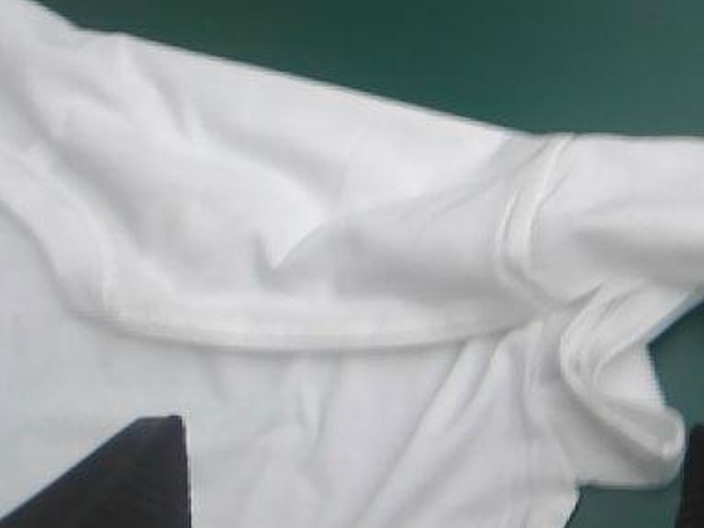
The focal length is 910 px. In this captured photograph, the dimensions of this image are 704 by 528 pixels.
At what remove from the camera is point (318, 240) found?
385 millimetres

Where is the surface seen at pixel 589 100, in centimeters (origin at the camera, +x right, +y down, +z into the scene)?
(10.0, -6.9, 37.6)

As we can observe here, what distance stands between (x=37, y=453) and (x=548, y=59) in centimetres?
27.3

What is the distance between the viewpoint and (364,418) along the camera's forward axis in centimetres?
35.3

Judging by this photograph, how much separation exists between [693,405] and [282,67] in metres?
0.240

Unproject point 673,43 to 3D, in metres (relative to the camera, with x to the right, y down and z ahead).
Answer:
(0.136, -0.093, 0.375)

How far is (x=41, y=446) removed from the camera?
0.394 metres

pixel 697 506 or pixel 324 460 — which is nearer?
pixel 697 506

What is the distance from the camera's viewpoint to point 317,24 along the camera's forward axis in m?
0.435

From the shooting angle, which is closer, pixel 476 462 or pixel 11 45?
pixel 476 462

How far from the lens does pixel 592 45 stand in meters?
0.386

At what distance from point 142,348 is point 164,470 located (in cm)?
29.2

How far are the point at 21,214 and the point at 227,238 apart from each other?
109 mm

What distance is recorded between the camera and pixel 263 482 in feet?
1.165

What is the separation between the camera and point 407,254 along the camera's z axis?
37.1 cm

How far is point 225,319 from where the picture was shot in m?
0.387

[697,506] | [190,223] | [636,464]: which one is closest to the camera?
[697,506]

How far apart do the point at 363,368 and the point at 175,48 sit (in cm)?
19.7

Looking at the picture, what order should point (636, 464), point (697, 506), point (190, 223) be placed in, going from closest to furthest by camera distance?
point (697, 506) < point (636, 464) < point (190, 223)

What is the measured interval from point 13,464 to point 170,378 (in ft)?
0.245

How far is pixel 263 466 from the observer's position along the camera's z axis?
1.173ft

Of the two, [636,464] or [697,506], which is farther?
[636,464]

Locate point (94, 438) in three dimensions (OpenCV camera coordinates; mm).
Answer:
(-106, 72, 388)
